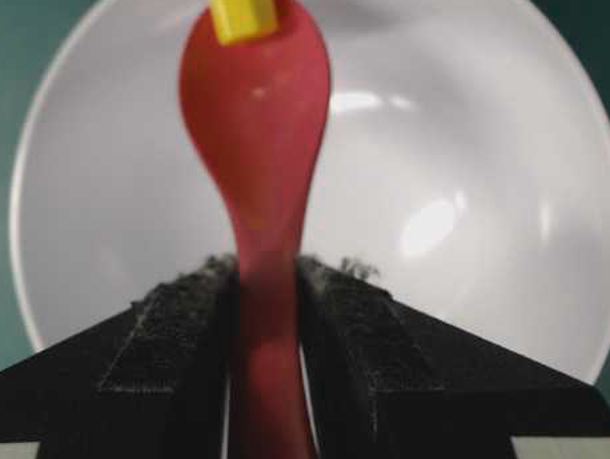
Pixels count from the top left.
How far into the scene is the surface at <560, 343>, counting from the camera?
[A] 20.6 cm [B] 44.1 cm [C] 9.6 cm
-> [A] 20.6 cm
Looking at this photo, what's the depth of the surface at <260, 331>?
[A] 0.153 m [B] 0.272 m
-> [A] 0.153 m
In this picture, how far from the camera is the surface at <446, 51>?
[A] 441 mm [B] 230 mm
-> [B] 230 mm
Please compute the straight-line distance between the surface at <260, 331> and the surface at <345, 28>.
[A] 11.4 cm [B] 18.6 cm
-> [A] 11.4 cm
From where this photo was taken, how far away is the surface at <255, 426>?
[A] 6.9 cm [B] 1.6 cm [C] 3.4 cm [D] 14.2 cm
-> [D] 14.2 cm
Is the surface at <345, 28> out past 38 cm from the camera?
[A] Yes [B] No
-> [B] No
